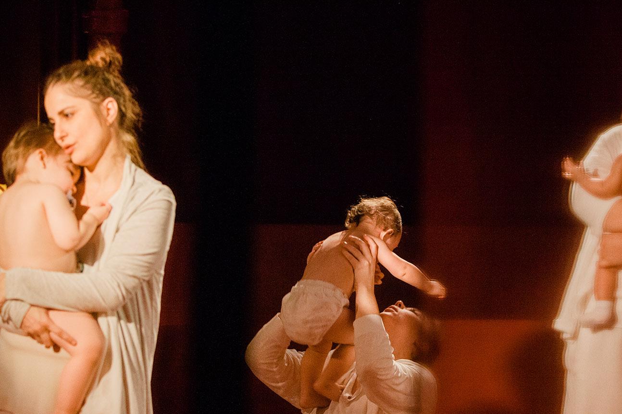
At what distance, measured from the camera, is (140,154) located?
90.9 inches

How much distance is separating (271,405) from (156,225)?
4.94 feet

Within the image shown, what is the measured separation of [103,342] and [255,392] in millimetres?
1361

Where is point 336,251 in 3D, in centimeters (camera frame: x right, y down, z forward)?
(9, 15, 269)

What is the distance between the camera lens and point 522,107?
2949 mm

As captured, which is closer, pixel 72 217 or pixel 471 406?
pixel 72 217

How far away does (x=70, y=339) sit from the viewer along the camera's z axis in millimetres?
2107

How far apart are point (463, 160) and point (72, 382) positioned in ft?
5.53

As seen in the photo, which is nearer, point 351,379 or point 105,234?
point 105,234

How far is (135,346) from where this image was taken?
2188 millimetres

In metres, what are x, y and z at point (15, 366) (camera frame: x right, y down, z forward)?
(-0.79, 0.43, 2.15)

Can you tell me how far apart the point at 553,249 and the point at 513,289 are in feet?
0.74

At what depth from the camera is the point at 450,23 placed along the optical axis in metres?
3.04

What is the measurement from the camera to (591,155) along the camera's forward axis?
231 cm

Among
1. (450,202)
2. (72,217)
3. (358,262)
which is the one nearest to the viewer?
(72,217)

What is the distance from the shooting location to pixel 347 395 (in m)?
2.71

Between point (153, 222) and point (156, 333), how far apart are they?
328 mm

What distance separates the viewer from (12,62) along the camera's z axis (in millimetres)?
2986

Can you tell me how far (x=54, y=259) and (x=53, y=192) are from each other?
18 cm

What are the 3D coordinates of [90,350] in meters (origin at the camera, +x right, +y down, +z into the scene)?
(-0.58, 0.38, 2.11)

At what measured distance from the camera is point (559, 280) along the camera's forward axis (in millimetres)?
3095

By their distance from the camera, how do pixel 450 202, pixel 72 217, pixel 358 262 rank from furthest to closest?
pixel 450 202 > pixel 358 262 > pixel 72 217

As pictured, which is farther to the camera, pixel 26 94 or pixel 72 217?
pixel 26 94
